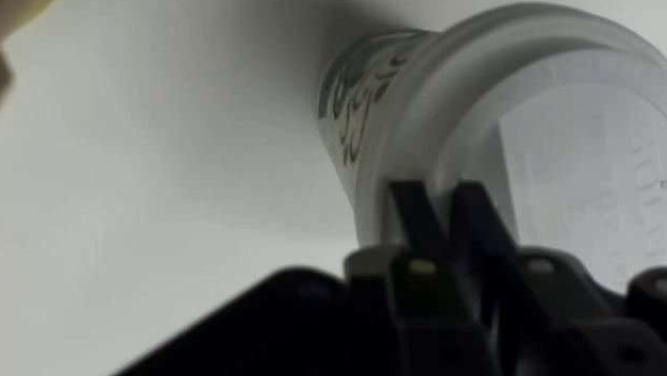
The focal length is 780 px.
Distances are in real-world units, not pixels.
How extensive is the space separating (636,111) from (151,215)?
0.644 ft

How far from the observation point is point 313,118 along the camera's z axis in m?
0.310

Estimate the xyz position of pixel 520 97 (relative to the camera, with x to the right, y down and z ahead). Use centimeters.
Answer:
(3.9, -1.9, 16.6)

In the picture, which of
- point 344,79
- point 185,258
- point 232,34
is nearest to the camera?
point 344,79

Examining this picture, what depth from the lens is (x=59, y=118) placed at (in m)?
0.287

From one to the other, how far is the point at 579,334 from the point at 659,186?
86 mm

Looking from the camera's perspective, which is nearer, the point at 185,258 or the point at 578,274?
the point at 578,274

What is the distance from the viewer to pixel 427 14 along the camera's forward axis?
0.306 m

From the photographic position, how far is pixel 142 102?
29.2 cm

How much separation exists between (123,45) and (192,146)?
0.047 metres

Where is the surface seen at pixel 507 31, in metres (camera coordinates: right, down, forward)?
(0.038, -0.034, 0.171)

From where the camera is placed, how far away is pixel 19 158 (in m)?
0.289

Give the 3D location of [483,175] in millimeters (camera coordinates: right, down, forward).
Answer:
(32, -3, 169)

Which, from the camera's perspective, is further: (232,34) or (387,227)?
(232,34)

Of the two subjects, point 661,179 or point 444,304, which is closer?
point 444,304

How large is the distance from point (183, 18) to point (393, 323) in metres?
0.202

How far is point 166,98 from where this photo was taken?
0.964 ft

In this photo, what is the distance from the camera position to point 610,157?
0.572 feet

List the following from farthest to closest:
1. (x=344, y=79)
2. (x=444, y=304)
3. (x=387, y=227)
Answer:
(x=344, y=79)
(x=387, y=227)
(x=444, y=304)

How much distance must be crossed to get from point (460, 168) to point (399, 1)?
0.493ft

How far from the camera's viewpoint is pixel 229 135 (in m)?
0.305

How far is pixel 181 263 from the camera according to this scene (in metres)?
0.320

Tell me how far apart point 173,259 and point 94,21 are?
101mm
